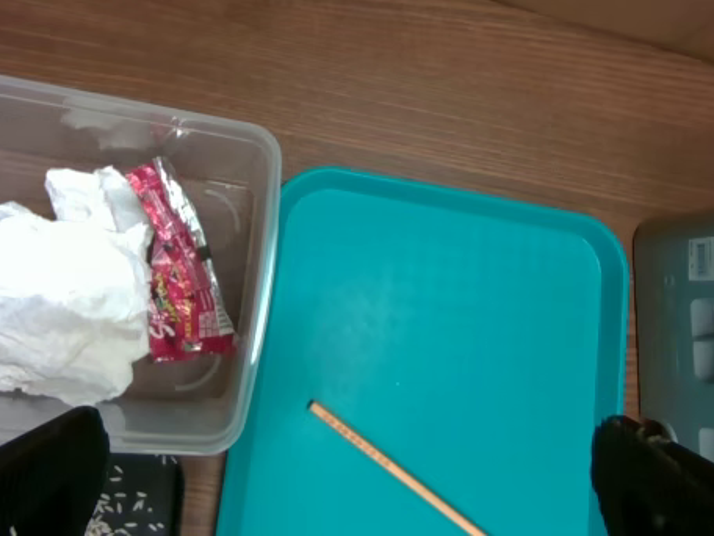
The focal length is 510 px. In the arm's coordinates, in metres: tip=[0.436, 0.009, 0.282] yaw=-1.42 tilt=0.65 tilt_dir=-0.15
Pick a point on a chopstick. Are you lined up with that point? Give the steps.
Chopstick: at (317, 409)
Where the gripper would land if it went straight down: (263, 361)
Offset right in the picture ≈ 0.039 m
Offset up in the picture ≈ -0.035 m
Picture right, in the arm's axes = (cos(yaw), sin(yaw)) = (cos(-1.42), sin(-1.42)) = (0.150, -0.989)
Picture up, in the arm's axes = (-sin(yaw), cos(yaw)) = (0.989, 0.150)
Move = offset right × picture right + offset up × picture up = 0.039 × (0.150, -0.989) + (-0.035) × (0.989, 0.150) = (-0.029, -0.044) m
New position = tip + move = (0.436, 0.009) + (-0.029, -0.044) = (0.407, -0.035) m
Distance to move = √((-0.029)² + (-0.044)²) = 0.053 m
Lined up (within 0.02 m)? 0.053 ≥ 0.02, so no
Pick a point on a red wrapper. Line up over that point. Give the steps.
Red wrapper: at (188, 318)
Where the gripper would land if it went straight down: (263, 361)
Offset right in the picture ≈ -0.053 m
Offset up in the picture ≈ 0.029 m
Picture right, in the arm's axes = (cos(yaw), sin(yaw)) = (cos(-1.42), sin(-1.42)) = (0.150, -0.989)
Picture up, in the arm's axes = (-sin(yaw), cos(yaw)) = (0.989, 0.150)
Move = offset right × picture right + offset up × picture up = -0.053 × (0.150, -0.989) + 0.029 × (0.989, 0.150) = (0.021, 0.057) m
New position = tip + move = (0.436, 0.009) + (0.021, 0.057) = (0.457, 0.066) m
Distance to move = √(0.021² + 0.057²) = 0.061 m
Already lined up (within 0.02 m)? 0.061 ≥ 0.02, so no
